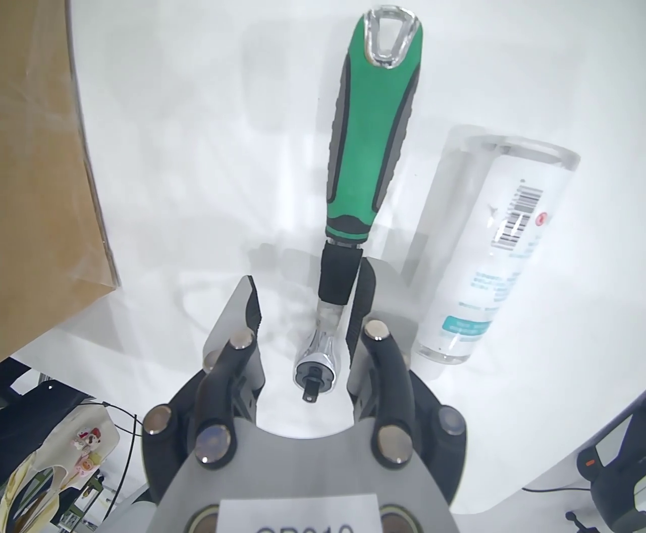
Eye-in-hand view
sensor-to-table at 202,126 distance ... 126 millimetres.
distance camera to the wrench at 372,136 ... 97 millimetres.
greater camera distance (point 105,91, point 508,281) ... Point 105,91.
